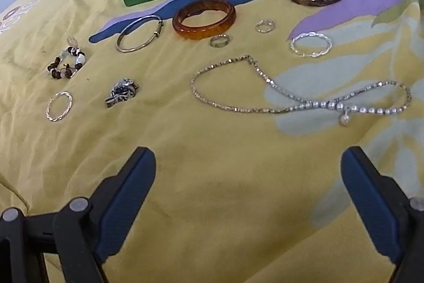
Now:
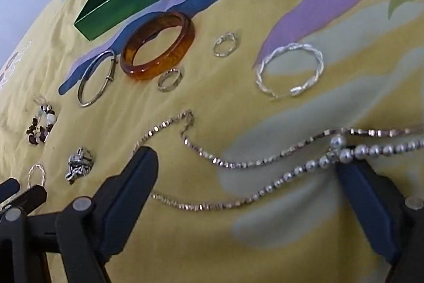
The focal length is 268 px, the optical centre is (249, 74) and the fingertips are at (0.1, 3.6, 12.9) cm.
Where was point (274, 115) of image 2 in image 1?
[302, 65]
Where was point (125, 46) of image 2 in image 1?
[176, 15]
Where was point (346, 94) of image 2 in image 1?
[344, 61]
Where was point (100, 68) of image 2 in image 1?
[143, 27]
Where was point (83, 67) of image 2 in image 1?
[121, 24]
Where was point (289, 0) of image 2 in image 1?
[309, 9]
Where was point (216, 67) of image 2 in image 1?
[259, 37]
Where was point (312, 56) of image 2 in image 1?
[325, 40]
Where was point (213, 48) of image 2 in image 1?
[255, 26]
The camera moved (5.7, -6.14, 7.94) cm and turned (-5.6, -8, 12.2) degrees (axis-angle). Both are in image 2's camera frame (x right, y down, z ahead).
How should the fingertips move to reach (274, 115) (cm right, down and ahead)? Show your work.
Same point in image 1: (302, 65)
Lens distortion: small
Without the rotation = (302, 65) rotated by (5.6, 8, -12.2) degrees = (337, 22)
Disparity in y = 22 - 115 = -93 px
Pixels from centre = 22 - 74 = -52 px
Depth = (focal length * move down - pixels from centre * move ahead) / disparity = (268 * (-6.14) - (-52) * 7.94) / (-93) = (-1645.52 - (-412.88)) / (-93) = -1232.64 / (-93) = 13.3 cm
Right of the camera = (x - centre x) * depth / focal length = (274 - 249) * 13.3 / 268 = 1.2 cm
Down from the camera = (y - centre y) * depth / focal length = (115 - 74) * 13.3 / 268 = 2.0 cm
Offset = (right, down, depth) - fingertips = (1.2, 2.0, 13.3) - (0.1, 3.6, 12.9) = (1.1, -1.6, 0.4) cm
Between the fingers? maybe
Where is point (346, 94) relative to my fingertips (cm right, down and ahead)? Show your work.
Same point in image 1: (344, 61)
Lens distortion: small
Without the rotation = (344, 61) rotated by (5.6, 8, -12.2) degrees = (382, 7)
Disparity in y = 7 - 94 = -87 px
Pixels from centre = 7 - 74 = -67 px
Depth = (focal length * move down - pixels from centre * move ahead) / disparity = (268 * (-6.14) - (-67) * 7.94) / (-87) = (-1645.52 - (-531.98)) / (-87) = -1113.54 / (-87) = 12.8 cm
Right of the camera ≈ 4.9 cm
Down from the camera ≈ 1.0 cm
Offset = (right, down, depth) - fingertips = (4.9, 1.0, 12.8) - (0.1, 3.6, 12.9) = (4.8, -2.6, -0.1) cm
Between the fingers? no
